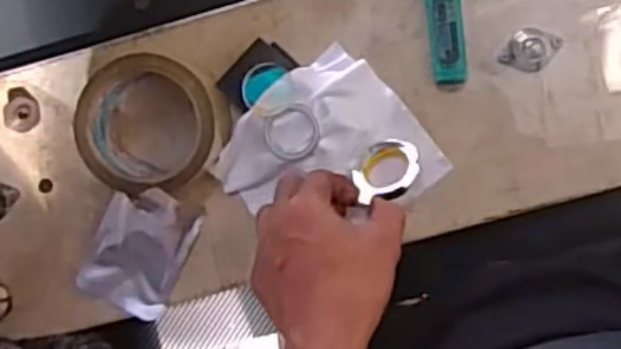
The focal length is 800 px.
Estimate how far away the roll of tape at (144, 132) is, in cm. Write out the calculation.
Edge pixels: (72, 123), (216, 123)
Physical span ≈ 10.5 cm
Apparent span = 216 − 72 = 144 px
Depth = focal length × physical span ÷ apparent span = 800 × 10.5 ÷ 144 = 58.3 cm
